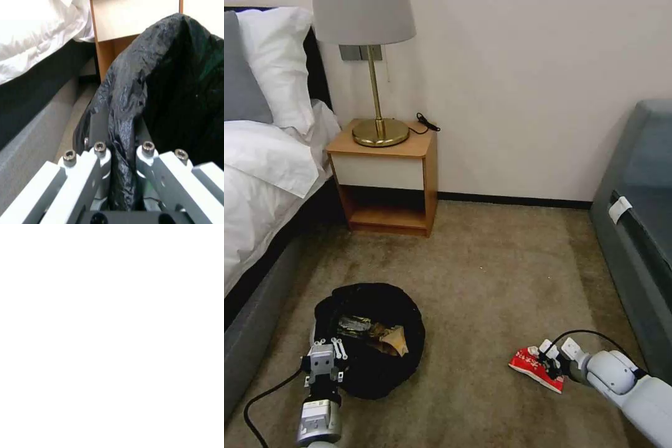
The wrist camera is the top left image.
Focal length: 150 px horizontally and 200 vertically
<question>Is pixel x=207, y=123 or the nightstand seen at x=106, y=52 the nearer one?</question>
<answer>Pixel x=207, y=123.</answer>
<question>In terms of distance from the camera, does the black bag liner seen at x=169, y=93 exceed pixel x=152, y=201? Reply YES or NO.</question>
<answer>YES.</answer>
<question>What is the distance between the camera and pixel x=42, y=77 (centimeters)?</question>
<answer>Approx. 48.7cm.</answer>
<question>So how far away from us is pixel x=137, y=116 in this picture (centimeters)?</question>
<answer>Approx. 10.8cm.</answer>
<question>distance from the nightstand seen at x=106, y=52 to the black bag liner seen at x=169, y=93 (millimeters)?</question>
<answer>Approx. 737mm.</answer>
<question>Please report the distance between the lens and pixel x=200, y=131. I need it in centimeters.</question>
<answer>Approx. 20.5cm.</answer>
